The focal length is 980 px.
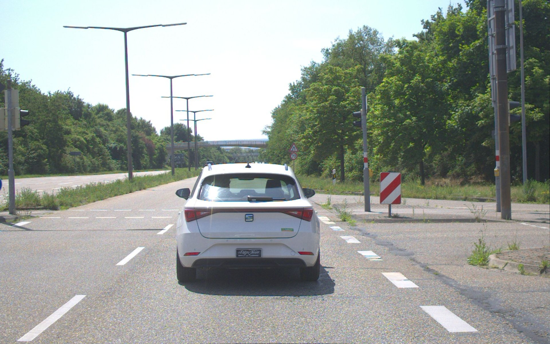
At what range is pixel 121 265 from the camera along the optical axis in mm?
13885

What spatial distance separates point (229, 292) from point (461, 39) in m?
38.8

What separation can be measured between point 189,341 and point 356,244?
917cm

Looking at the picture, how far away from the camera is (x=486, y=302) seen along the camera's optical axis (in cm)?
1033

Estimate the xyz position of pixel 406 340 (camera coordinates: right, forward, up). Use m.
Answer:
(1.10, 8.14, -1.42)

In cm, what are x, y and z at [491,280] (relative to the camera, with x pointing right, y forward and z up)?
(270, 1211, -137)

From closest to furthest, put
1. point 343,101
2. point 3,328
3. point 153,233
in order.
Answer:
point 3,328
point 153,233
point 343,101

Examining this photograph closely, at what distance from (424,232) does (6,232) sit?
863 centimetres

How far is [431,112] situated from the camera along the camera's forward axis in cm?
4851

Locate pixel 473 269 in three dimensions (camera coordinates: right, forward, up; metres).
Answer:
(2.71, 13.28, -1.36)

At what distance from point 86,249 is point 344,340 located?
30.1 feet

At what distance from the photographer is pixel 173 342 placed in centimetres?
821

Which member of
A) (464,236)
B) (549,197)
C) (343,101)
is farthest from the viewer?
(343,101)

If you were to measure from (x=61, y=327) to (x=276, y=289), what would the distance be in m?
3.15

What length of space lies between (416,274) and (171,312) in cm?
423

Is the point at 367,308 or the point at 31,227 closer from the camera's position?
the point at 367,308

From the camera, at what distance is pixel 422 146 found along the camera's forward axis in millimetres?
49483

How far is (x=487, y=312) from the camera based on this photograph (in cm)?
962

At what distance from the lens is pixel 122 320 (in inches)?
361

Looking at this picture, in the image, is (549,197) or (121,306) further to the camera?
(549,197)

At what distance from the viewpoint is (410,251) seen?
15.9m

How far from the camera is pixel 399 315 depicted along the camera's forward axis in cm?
947

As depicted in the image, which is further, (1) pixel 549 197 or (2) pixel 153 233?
(1) pixel 549 197
